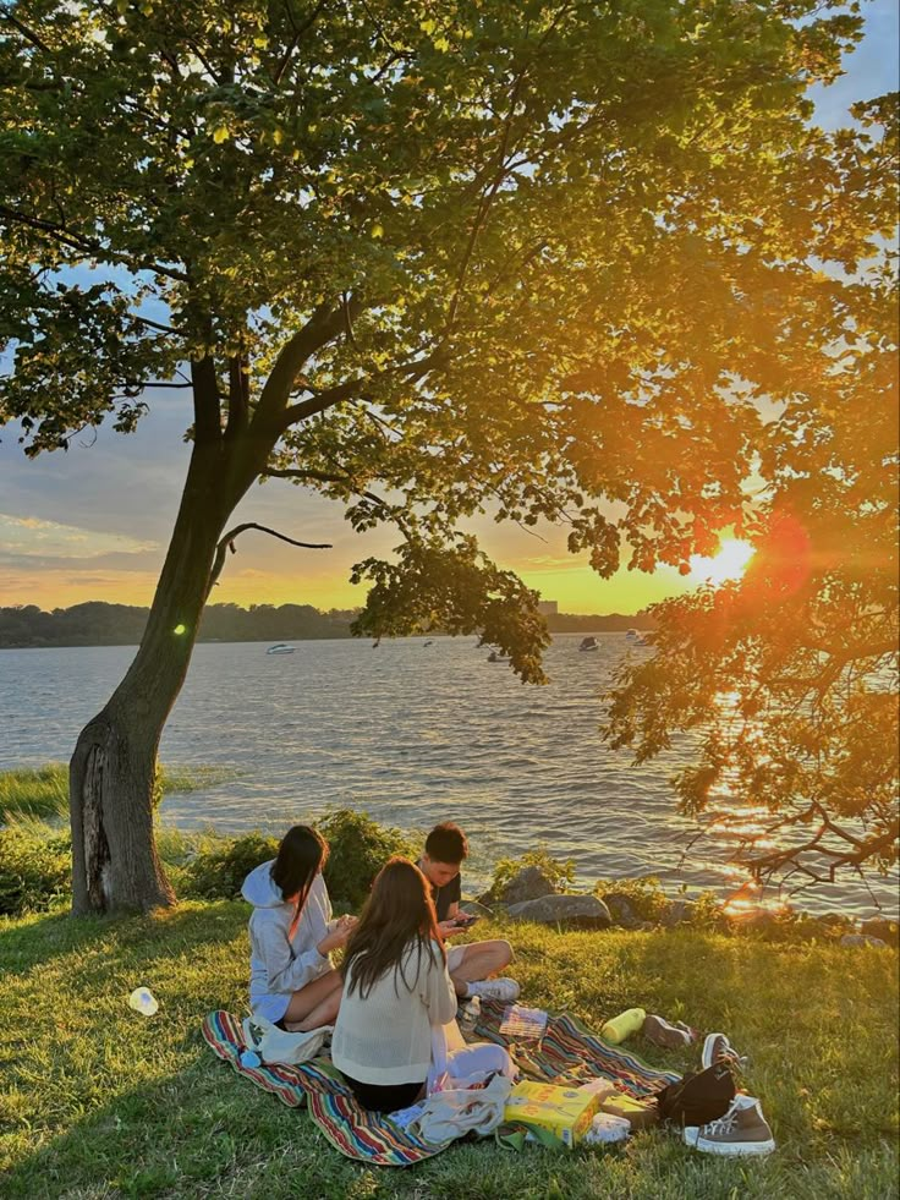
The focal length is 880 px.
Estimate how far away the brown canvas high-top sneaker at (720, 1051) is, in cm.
616.0
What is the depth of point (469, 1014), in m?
7.273
